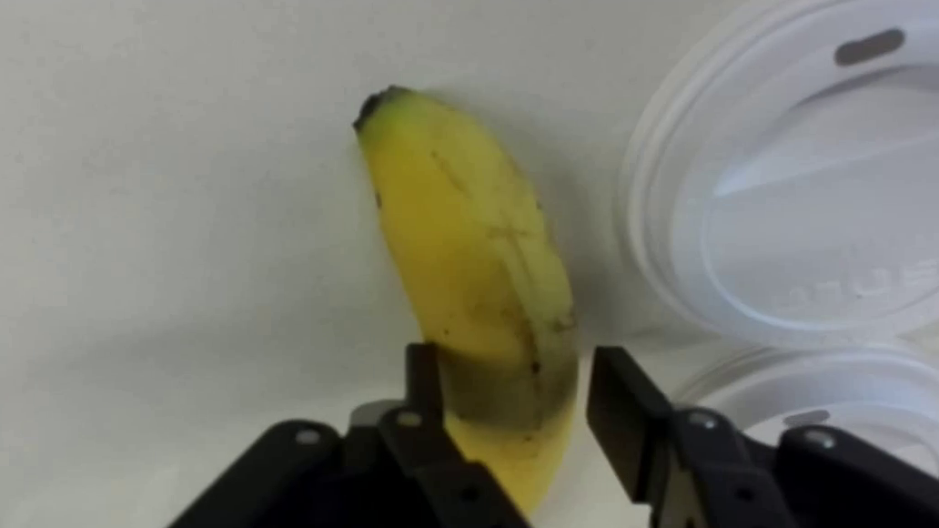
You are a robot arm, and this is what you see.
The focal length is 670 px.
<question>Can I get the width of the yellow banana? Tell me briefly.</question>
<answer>Approximately 3.7 cm.</answer>
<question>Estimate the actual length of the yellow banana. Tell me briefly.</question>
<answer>About 10.6 cm.</answer>
